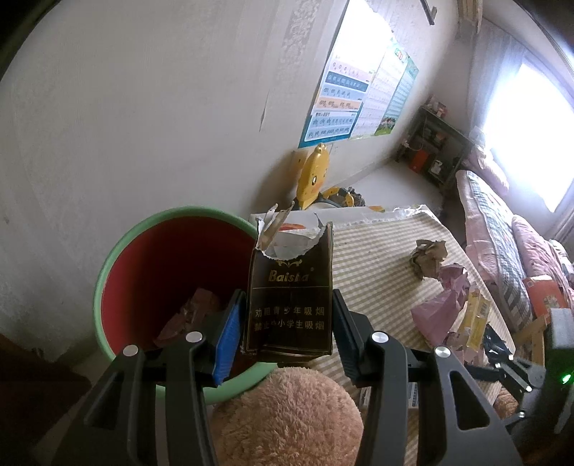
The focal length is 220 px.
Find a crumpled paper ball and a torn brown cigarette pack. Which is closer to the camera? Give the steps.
Crumpled paper ball: pixel (428, 256), depth ≈ 33.1 cm
Torn brown cigarette pack: pixel (290, 305), depth ≈ 10.1 cm
Compare the depths: 10.1 < 33.1
Closer: torn brown cigarette pack
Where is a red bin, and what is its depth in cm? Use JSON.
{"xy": [107, 272], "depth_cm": 20.0}
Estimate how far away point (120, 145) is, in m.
0.258
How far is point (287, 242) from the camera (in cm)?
11.2
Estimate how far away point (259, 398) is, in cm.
13.7
